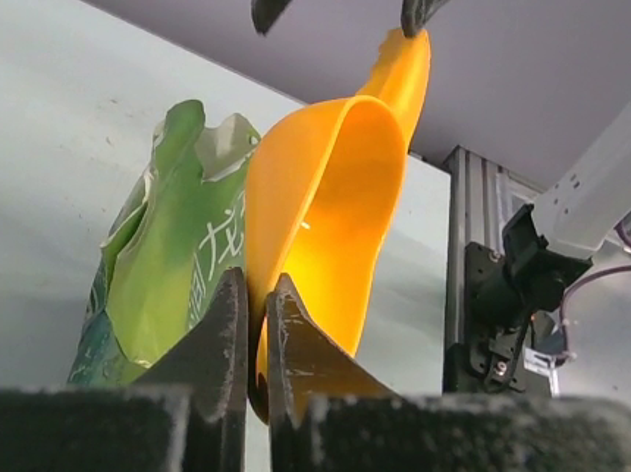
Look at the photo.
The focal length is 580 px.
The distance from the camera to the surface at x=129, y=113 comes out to 679 millimetres.
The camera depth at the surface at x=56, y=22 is 730 millimetres.
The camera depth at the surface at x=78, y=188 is 580 millimetres.
